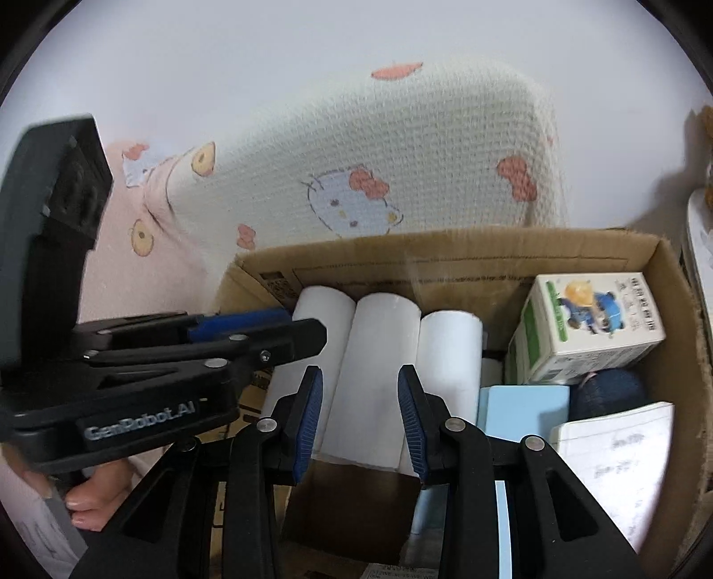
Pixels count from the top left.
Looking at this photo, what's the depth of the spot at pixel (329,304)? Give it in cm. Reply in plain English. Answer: From where the picture was taken, the spot at pixel (329,304) is about 16.8 centimeters away.
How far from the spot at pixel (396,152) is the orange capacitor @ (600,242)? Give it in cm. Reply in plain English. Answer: I don't see any orange capacitor in this image.
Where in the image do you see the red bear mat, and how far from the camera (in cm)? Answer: I'd need a view that shows the red bear mat, and this one doesn't.
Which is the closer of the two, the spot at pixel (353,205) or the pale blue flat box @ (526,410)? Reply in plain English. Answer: In this photo, of the spot at pixel (353,205) and the pale blue flat box @ (526,410), the one closer to the camera is the pale blue flat box @ (526,410).
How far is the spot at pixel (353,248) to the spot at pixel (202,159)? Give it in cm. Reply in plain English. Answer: A string stretched from the spot at pixel (353,248) to the spot at pixel (202,159) would measure 30.9 centimeters.
